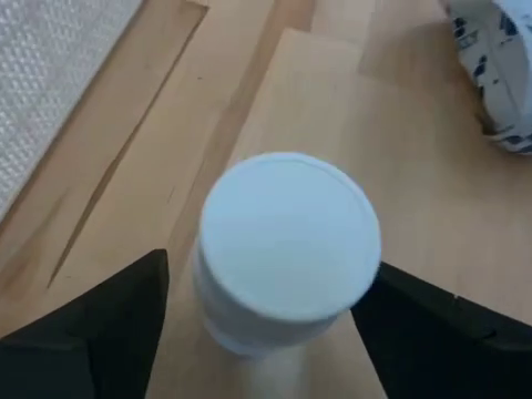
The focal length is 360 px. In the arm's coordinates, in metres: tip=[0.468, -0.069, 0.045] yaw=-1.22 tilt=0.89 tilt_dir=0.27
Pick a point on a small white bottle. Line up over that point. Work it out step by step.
Small white bottle: pixel (287, 257)
Spot straight below the gripper: (257, 265)
Offset right in the image ≈ -0.004 m
Offset up in the image ≈ -0.016 m, after correcting for the viewing angle (in raw pixels, the point is above the landing spot)
Image right, in the arm's axes = (cos(yaw), sin(yaw)) = (cos(-1.22), sin(-1.22)) = (0.344, -0.939)
Image up, in the arm's axes = (-sin(yaw), cos(yaw)) = (0.939, 0.344)
Move = offset right × image right + offset up × image up = -0.004 × (0.344, -0.939) + (-0.016) × (0.939, 0.344) = (-0.016, -0.002) m
New position = tip + move = (0.468, -0.069) + (-0.016, -0.002) = (0.452, -0.071) m
Length of the move = √((-0.016)² + (-0.002)²) = 0.016 m
Lined up before moving (within 0.02 m)? 0.016 < 0.02, so yes
